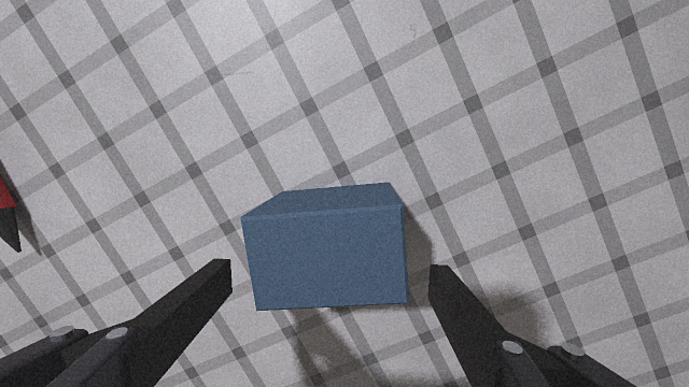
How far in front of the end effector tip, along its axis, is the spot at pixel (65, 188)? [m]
~0.047 meters
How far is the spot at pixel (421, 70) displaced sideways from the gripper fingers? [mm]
right: 47 millimeters
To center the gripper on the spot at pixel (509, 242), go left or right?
right
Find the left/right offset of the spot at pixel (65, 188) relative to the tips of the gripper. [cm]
left: 17.2 centimeters
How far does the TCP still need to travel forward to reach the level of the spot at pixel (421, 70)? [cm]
~3.7 centimeters
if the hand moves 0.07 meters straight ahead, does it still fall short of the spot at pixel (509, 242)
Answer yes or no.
no
